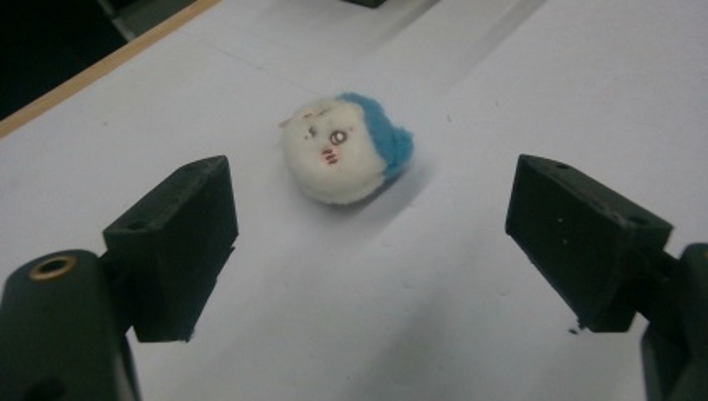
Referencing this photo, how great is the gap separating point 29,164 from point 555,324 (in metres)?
0.36

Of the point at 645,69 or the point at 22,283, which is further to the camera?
the point at 645,69

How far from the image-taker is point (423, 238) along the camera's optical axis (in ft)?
0.52

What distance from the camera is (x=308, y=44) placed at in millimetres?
283

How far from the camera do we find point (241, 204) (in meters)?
0.20

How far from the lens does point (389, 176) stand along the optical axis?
16.7 cm

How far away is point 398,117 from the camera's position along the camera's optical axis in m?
0.21

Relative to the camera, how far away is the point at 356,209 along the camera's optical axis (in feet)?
0.58

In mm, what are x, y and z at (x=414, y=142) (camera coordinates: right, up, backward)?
(32, 31, -195)

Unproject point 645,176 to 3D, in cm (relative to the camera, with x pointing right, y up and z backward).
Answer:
(12.3, 1.0, -15.2)

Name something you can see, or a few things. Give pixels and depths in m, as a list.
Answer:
- toy [344,147]: 0.161 m

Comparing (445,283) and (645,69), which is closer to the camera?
(445,283)

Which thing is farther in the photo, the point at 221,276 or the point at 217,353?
the point at 221,276

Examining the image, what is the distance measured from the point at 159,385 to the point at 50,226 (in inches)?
5.78

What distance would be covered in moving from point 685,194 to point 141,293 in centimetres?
19.0

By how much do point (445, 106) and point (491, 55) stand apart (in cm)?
5.1

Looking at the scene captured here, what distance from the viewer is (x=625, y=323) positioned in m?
0.07

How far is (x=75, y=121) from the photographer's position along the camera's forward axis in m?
0.30
